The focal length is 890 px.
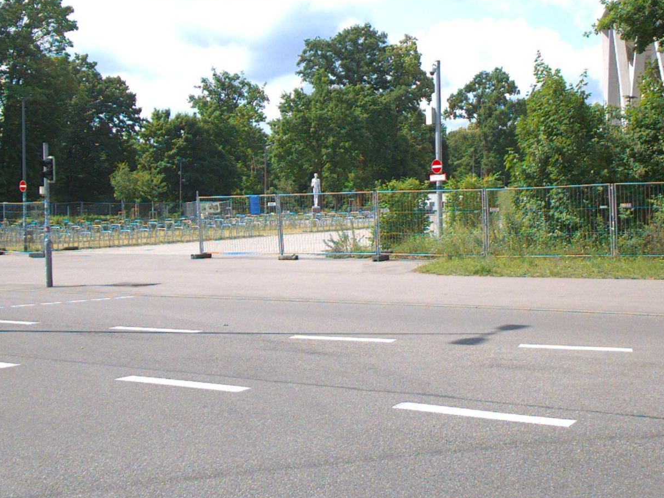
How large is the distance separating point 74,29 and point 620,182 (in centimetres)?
5607

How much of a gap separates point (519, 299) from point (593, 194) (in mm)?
9242

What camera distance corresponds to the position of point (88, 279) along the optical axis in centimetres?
2436

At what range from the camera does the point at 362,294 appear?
1802cm

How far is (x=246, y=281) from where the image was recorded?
22.0 metres

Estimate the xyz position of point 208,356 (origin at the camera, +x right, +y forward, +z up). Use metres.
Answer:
(-1.41, 10.24, -1.17)

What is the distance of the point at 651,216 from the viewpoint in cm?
2264

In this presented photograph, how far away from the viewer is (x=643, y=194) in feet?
79.3

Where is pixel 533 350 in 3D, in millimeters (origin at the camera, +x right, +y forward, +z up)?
(2388, 10506, -1143)

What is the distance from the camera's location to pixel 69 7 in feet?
217

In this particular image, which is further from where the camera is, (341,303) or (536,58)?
(536,58)

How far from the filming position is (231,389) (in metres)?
8.15

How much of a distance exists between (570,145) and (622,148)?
1691mm

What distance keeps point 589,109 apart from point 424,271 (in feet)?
26.9

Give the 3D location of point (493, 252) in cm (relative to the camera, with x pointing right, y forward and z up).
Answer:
(446, 2447, -7)

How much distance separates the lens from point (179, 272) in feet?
82.4

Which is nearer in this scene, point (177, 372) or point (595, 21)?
point (177, 372)

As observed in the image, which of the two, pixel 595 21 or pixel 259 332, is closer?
pixel 259 332

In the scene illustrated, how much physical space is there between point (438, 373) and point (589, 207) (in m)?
17.0

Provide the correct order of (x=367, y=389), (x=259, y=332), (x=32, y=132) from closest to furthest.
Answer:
(x=367, y=389)
(x=259, y=332)
(x=32, y=132)

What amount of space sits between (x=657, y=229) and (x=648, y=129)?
3.48m

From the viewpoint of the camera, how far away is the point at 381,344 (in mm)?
11098

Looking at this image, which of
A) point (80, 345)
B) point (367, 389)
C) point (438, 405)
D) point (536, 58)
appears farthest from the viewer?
point (536, 58)
